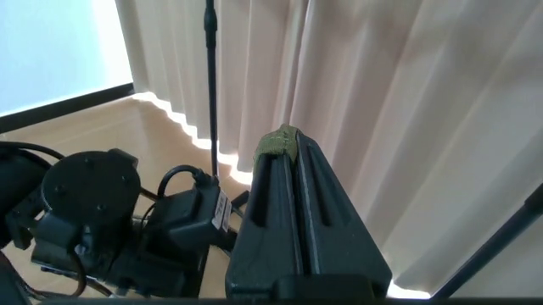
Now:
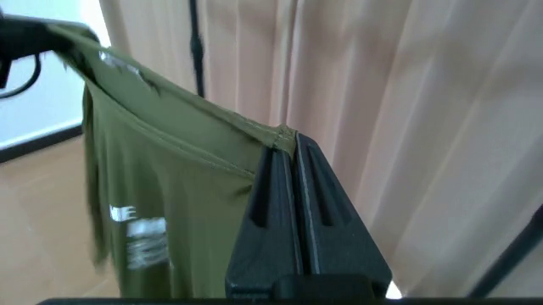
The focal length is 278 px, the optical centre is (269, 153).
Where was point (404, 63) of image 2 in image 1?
[415, 49]
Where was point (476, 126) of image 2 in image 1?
[481, 115]
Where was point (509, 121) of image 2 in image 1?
[515, 111]
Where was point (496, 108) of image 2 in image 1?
[503, 98]
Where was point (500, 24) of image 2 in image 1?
[516, 12]
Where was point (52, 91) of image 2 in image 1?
[60, 60]
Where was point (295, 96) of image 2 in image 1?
[304, 76]
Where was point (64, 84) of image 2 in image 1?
[72, 54]
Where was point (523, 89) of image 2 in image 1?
[533, 80]
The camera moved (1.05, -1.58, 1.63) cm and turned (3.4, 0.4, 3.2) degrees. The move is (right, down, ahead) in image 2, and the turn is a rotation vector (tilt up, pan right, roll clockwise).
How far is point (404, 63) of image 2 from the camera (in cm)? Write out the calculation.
In image 1: (415, 49)
Lens distortion: small
Without the rotation = (415, 49) rotated by (-3.4, -0.4, -3.2) degrees = (404, 60)
Parallax in y = 60 - 63 = -3 px, too small to triangulate
Estimated depth ≈ 64.3 cm
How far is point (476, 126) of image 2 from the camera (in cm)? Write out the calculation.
In image 1: (481, 115)
Lens distortion: small
Without the rotation = (481, 115) rotated by (-3.4, -0.4, -3.2) degrees = (474, 120)
Parallax in y = 120 - 126 = -6 px, too small to triangulate
Estimated depth ≈ 61.5 cm
